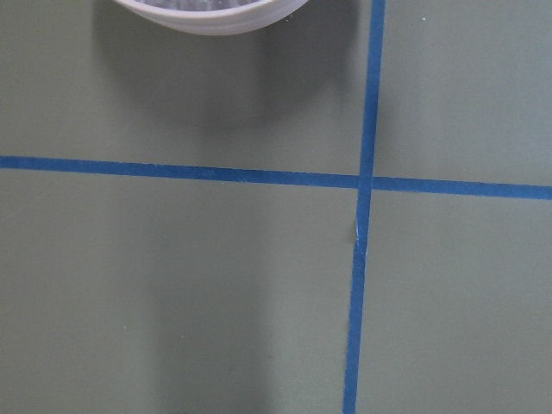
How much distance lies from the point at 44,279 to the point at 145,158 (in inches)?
4.98

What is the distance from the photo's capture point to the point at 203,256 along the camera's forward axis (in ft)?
1.021

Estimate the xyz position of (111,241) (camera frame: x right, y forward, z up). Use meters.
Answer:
(-0.130, 0.314, -0.028)

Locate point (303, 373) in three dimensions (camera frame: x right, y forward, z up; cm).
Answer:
(2.0, 31.0, -13.1)

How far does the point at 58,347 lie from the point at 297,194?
0.740 feet

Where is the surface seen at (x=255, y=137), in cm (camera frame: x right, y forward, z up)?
(-1.6, 30.8, 5.3)

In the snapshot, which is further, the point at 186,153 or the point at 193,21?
the point at 186,153

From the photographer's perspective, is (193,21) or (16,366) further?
(16,366)

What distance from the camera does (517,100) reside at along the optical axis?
11.81 inches

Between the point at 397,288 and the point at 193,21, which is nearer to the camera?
the point at 193,21

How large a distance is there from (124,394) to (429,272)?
0.257m

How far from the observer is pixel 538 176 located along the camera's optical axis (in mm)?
300

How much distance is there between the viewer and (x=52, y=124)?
0.314 m

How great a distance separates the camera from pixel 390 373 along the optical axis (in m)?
0.307

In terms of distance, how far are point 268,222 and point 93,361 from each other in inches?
7.00

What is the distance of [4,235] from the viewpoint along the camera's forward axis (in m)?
0.317

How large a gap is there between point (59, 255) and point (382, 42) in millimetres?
301

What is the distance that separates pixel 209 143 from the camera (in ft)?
1.015

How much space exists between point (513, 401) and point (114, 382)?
0.311 metres

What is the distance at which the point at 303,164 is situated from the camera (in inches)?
12.08

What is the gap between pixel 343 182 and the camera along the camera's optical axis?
30.6 centimetres
